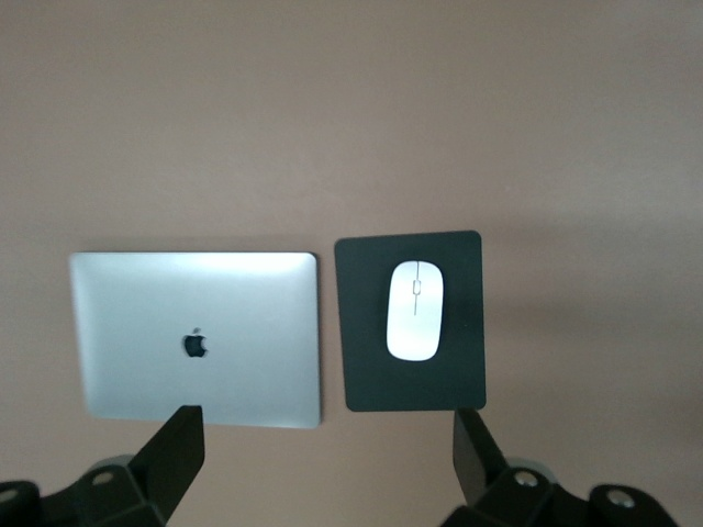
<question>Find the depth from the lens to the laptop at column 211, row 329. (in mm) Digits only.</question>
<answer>507</answer>
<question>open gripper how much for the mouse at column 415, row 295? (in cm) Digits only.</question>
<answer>6.0</answer>
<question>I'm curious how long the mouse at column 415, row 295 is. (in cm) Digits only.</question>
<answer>11.3</answer>
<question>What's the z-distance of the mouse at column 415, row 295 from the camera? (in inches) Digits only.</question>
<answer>18.4</answer>
